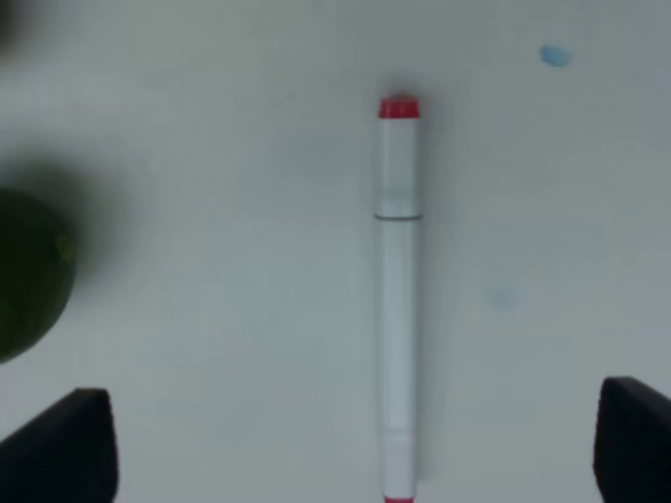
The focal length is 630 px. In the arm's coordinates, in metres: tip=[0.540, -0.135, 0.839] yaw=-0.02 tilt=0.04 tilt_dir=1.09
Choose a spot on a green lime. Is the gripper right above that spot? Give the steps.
Green lime: at (26, 272)
Where the gripper would land: (341, 236)
Gap right in the image ≈ -0.093 m
Gap up in the image ≈ 0.002 m
Image right, in the arm's axes = (cos(yaw), sin(yaw)) = (cos(-0.02), sin(-0.02)) = (1.000, -0.020)
Image up, in the arm's axes = (-sin(yaw), cos(yaw)) = (0.020, 1.000)
Move = gap right × image right + gap up × image up = -0.093 × (1.000, -0.020) + 0.002 × (0.020, 1.000) = (-0.093, 0.004) m
Goal = tip + move = (0.540, -0.135) + (-0.093, 0.004) = (0.447, -0.131) m
Distance to move = √((-0.093)² + 0.004²) = 0.093 m
Lined up (within 0.02 m)? 0.093 ≥ 0.02, so no
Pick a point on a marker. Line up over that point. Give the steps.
Marker: at (398, 293)
Where the gripper would land: (341, 236)
Gap right in the image ≈ 0.019 m
Gap up in the image ≈ -0.017 m
Image right, in the arm's axes = (cos(yaw), sin(yaw)) = (cos(-0.02), sin(-0.02)) = (1.000, -0.020)
Image up, in the arm's axes = (-sin(yaw), cos(yaw)) = (0.020, 1.000)
Move = gap right × image right + gap up × image up = 0.019 × (1.000, -0.020) + (-0.017) × (0.020, 1.000) = (0.019, -0.017) m
Goal = tip + move = (0.540, -0.135) + (0.019, -0.017) = (0.559, -0.152) m
Distance to move = √(0.019² + (-0.017)²) = 0.025 m
Lined up before moving (within 0.02 m)? 0.025 ≥ 0.02, so no
